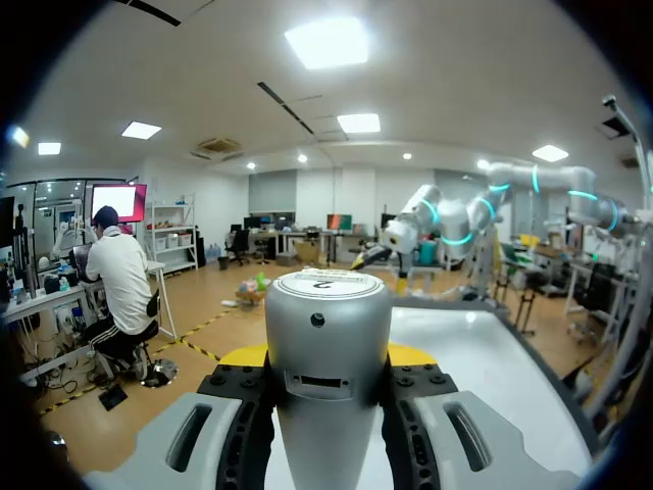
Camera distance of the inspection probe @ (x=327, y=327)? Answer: Approx. 0.07 metres.
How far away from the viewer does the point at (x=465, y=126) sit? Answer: Approx. 2.43 metres.
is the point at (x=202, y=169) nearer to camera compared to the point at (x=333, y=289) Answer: No.
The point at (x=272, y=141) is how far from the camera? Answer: Approx. 3.63 metres.
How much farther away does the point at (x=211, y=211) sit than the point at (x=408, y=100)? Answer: Approx. 2.73 metres.
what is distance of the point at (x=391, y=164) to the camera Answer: Approx. 4.71 metres.
